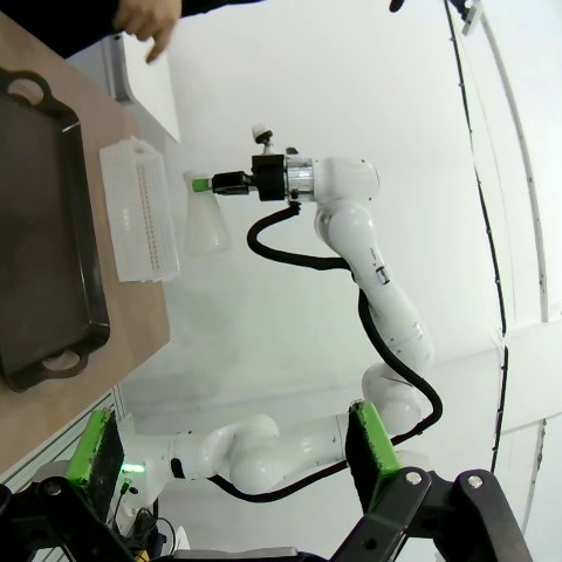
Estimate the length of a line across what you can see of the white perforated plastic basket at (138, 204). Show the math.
Real size ≈ 27.6 cm
Edge pixels: (128, 139), (150, 280)
Size in the image = √((150 - 128)² + (280 - 139)²) = 143 px
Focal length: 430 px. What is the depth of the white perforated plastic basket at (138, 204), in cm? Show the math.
Depth = focal length × real size / size in the image = 430 × 27.6 / 143 = 83.0 cm
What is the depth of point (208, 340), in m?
1.88
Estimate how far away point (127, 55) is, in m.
1.01
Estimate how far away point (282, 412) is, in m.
1.92
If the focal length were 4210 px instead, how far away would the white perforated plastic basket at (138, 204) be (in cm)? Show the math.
Depth = focal length × real size / size in the image = 4210 × 27.6 / 143 = 812.6 cm
